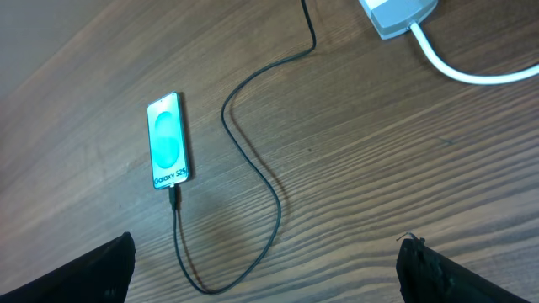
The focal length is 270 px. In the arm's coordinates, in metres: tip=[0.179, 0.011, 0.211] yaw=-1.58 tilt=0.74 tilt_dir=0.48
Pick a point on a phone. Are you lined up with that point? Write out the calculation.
Phone: pixel (165, 121)
Spot straight below the gripper: (349, 223)
Offset right in the picture ≈ -0.271 m
Offset up in the picture ≈ 0.148 m
Picture right, in the arm's axes = (cos(yaw), sin(yaw)) = (cos(-1.58), sin(-1.58)) = (-0.009, -1.000)
Picture up, in the arm's axes = (-sin(yaw), cos(yaw)) = (1.000, -0.009)
Move = offset right × picture right + offset up × picture up = -0.271 × (-0.009, -1.000) + 0.148 × (1.000, -0.009) = (0.150, 0.270) m
Target = tip + move = (0.179, 0.011) + (0.150, 0.270) = (0.329, 0.281) m
Length of the move = √(0.150² + 0.270²) = 0.309 m
Lined up (within 0.02 m)? 0.309 ≥ 0.02, so no
